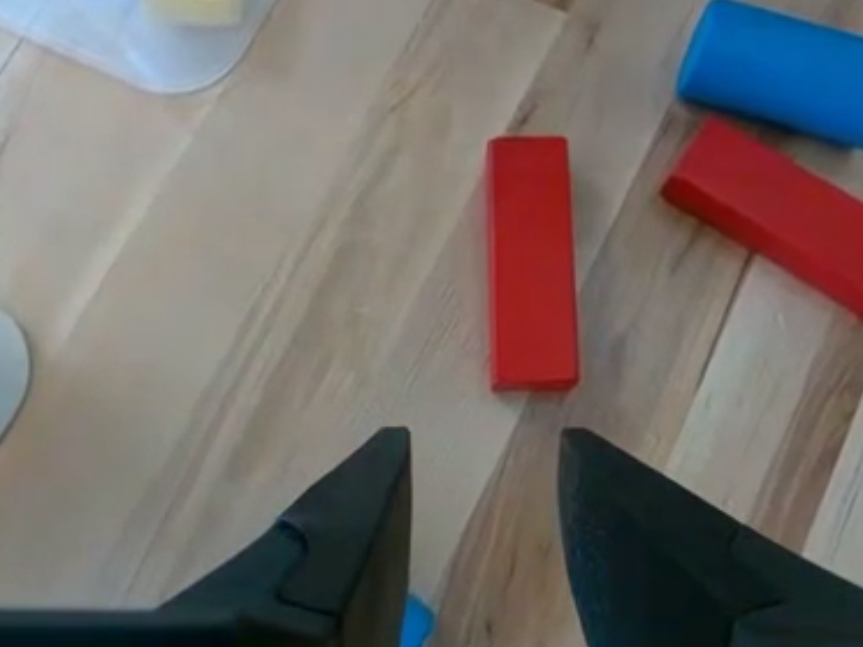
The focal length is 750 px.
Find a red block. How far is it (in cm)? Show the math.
Location: (843, 246)
Opposite edges: (775, 260), (822, 180)
Size in pixels = sqrt((822 - 775)**2 + (260 - 180)**2) = 93 px
Actual size ~ 2.7 cm
Distance from the camera = focal length * actual size / size in pixels = 750 * 2.7 / 93 = 21.8 cm
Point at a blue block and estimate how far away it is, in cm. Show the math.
Location: (780, 70)
Opposite edges: (785, 126), (813, 23)
Size in pixels = sqrt((813 - 785)**2 + (126 - 23)**2) = 107 px
Actual size ~ 3.0 cm
Distance from the camera = focal length * actual size / size in pixels = 750 * 3.0 / 107 = 21.0 cm
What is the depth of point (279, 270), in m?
0.236
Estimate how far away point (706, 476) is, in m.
0.219
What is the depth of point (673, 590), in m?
0.071
